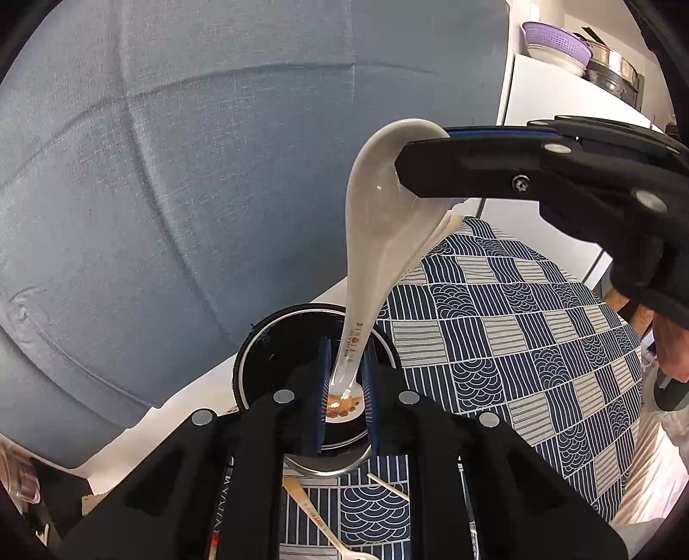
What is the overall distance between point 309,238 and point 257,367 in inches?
6.94

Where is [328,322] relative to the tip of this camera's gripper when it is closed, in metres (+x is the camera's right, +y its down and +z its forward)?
(-0.011, -0.003, 0.064)

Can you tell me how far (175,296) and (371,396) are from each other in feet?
0.682

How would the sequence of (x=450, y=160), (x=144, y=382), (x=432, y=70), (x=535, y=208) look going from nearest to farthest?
(x=450, y=160) < (x=144, y=382) < (x=432, y=70) < (x=535, y=208)

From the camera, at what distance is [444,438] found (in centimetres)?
6.0

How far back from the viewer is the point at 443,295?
1.371 feet

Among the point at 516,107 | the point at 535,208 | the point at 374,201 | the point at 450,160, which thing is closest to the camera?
the point at 450,160

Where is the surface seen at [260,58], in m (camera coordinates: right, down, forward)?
(-0.063, -0.170, 0.143)

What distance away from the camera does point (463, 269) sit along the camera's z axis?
1.511 ft

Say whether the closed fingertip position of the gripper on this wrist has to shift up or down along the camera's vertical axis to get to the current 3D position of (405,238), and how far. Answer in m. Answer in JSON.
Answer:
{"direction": "up", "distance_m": 0.050}

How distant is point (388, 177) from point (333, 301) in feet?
1.070

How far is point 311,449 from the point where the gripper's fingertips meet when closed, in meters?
0.067

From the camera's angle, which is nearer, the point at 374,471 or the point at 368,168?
the point at 368,168

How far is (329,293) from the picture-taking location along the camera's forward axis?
0.404 metres

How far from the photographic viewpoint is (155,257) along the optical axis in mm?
175

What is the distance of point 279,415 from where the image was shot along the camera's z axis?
7.1cm

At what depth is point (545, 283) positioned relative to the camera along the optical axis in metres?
0.449

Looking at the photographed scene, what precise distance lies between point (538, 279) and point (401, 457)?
0.459 meters

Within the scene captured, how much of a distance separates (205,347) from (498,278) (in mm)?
503

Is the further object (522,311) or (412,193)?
(522,311)

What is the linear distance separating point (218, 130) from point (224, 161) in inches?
1.05

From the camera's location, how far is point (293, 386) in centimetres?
8.9

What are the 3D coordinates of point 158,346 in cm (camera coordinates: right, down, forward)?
(-19.0, 6.8, 21.8)

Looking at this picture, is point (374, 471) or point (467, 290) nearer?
point (374, 471)

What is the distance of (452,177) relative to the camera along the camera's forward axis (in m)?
0.066

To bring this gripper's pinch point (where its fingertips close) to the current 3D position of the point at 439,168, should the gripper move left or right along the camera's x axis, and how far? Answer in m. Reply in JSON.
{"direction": "right", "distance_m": 0.028}

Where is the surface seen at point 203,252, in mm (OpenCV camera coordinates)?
(-123, -25, 210)
